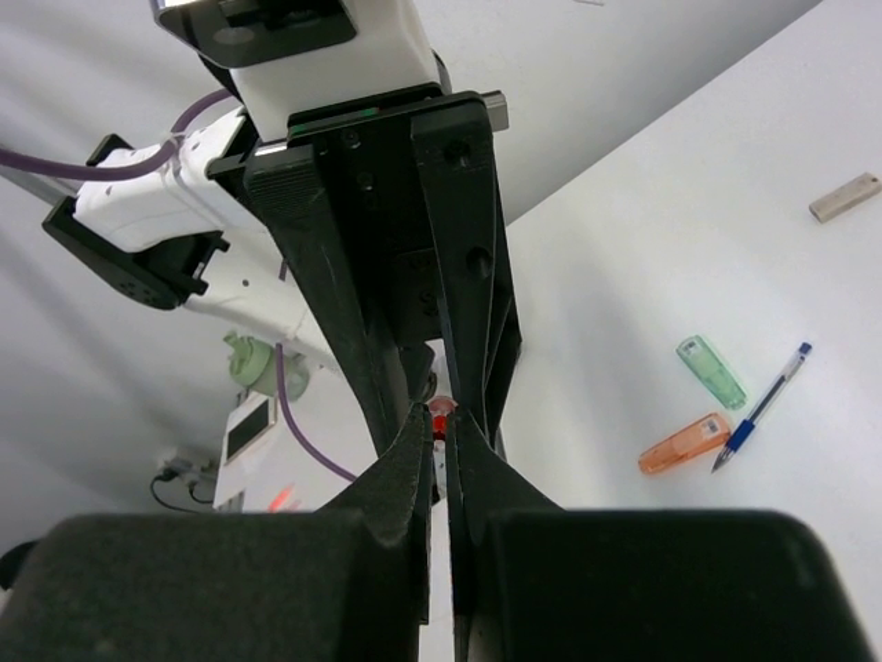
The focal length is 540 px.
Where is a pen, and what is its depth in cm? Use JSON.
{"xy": [794, 364], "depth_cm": 46.3}
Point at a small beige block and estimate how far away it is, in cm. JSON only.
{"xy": [834, 200], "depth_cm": 50.3}
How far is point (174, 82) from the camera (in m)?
0.711
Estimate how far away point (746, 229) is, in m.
0.560
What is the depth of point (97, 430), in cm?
119.4
